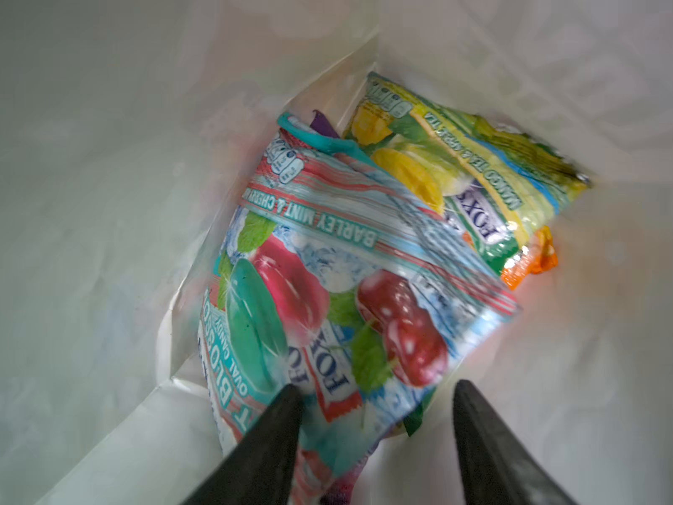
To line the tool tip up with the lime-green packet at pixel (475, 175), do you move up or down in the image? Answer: Up.
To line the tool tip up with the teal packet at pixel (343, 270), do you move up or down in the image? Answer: Up.
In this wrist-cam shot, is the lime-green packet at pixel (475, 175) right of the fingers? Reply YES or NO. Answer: YES.
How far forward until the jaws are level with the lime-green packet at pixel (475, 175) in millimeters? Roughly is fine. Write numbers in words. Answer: Sixty-one millimetres.
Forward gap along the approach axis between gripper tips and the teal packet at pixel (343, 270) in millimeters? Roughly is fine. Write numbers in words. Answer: Nineteen millimetres.
